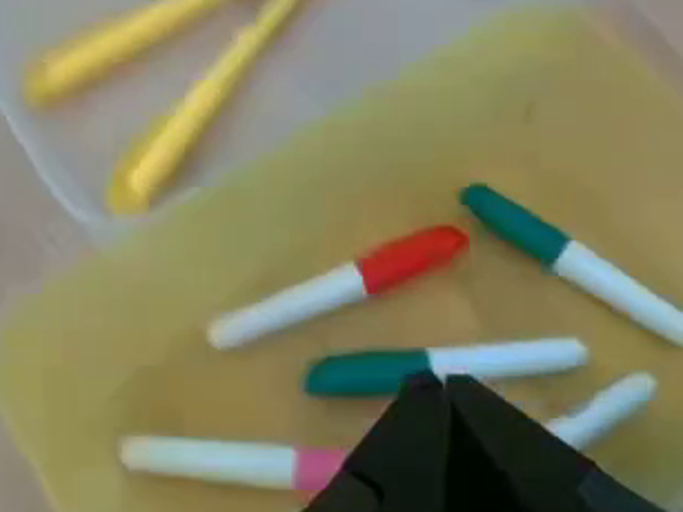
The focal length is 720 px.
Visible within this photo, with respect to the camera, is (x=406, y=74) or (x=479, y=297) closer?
(x=479, y=297)

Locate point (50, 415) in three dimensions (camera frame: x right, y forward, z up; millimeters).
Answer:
(-89, 223, -49)

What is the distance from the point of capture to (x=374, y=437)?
82mm

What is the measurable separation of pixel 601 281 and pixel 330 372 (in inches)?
3.70

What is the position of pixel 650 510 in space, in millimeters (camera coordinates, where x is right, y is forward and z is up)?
(28, 63, -23)

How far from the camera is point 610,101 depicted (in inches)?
10.83

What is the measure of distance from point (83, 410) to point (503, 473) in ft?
0.593

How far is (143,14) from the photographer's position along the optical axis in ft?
0.907

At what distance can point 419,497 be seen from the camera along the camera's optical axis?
0.222ft

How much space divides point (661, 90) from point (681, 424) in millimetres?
132

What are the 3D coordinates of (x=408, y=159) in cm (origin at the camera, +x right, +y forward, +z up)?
(2.4, 25.9, 3.5)

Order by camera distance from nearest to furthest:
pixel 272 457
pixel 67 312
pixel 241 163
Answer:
pixel 272 457, pixel 67 312, pixel 241 163

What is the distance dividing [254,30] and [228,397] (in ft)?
0.463

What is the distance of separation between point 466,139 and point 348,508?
21.3 cm

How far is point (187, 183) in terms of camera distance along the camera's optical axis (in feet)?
0.843

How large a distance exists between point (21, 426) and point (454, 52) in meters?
0.204

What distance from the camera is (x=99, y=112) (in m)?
0.269

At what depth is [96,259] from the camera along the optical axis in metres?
0.244

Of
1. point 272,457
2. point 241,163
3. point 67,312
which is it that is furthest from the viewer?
point 241,163

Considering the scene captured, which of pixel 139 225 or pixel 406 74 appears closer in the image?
pixel 139 225

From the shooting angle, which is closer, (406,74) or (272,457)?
(272,457)

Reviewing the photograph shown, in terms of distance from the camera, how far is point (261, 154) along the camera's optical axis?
0.861 ft

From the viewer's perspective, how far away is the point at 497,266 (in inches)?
9.67
